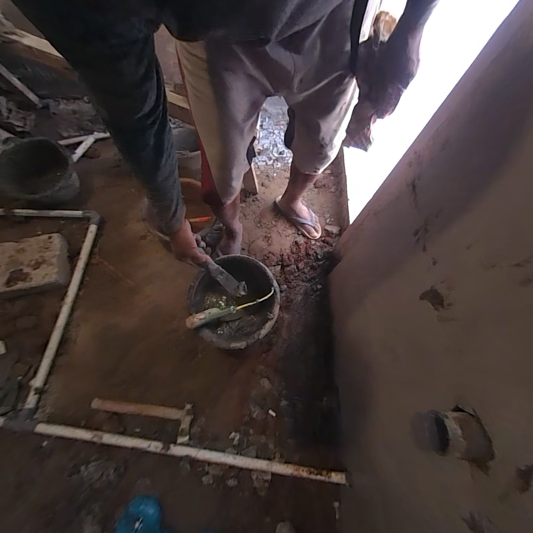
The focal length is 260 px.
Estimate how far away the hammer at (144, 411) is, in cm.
86.6
